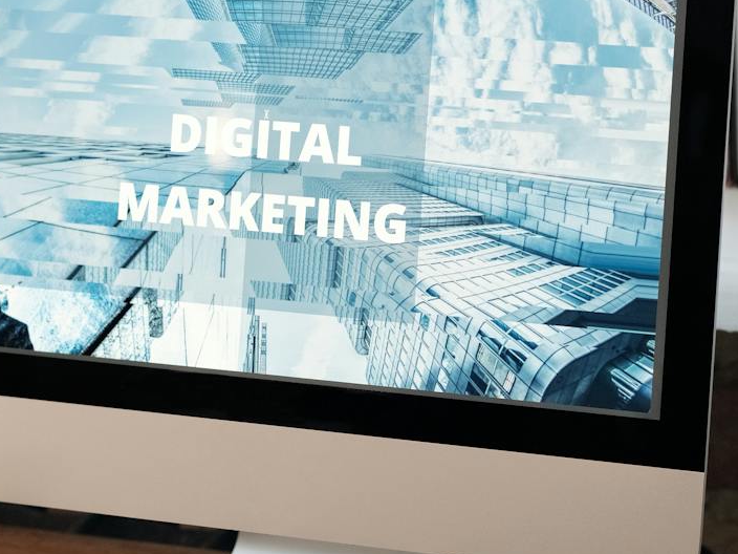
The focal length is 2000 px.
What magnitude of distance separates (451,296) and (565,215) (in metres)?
0.08

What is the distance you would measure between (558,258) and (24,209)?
1.12ft

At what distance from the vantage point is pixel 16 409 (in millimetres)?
1269

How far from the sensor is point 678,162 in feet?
3.82

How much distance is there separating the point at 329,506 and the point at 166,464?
108 mm

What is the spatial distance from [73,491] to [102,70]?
267 millimetres

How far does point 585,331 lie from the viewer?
1177 mm

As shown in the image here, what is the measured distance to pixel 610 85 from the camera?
3.87ft

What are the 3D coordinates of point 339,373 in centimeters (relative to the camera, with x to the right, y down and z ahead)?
(-2, 6, 121)

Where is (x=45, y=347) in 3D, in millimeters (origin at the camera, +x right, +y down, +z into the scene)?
(-206, 45, 1265)

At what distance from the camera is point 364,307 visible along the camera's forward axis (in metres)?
1.21

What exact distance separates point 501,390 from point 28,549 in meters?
0.44

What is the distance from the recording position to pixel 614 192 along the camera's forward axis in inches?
46.3

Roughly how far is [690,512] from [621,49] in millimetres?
272

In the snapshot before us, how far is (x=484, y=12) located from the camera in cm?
119

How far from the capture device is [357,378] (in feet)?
3.98

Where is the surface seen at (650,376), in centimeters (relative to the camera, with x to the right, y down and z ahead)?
(16, 6, 117)

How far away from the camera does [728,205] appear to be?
1.52m
